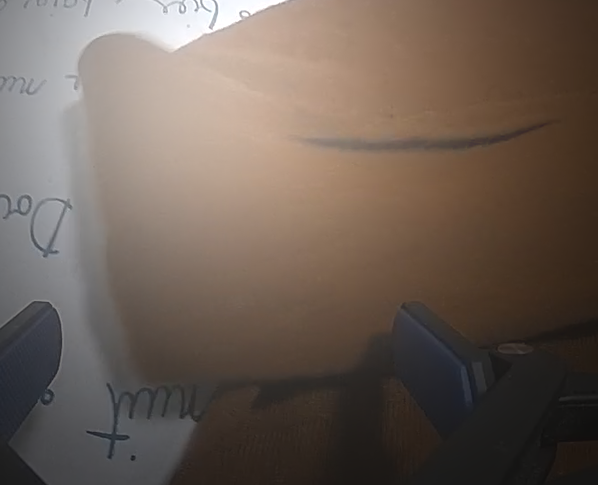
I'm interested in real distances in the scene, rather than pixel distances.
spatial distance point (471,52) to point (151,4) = 15.1 cm
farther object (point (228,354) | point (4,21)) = point (4,21)
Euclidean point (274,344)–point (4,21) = 22.2 cm
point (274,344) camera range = 16.8 cm
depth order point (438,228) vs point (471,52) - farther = point (471,52)
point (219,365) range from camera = 16.6 cm
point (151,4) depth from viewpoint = 30.1 cm
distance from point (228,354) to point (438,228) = 7.0 cm
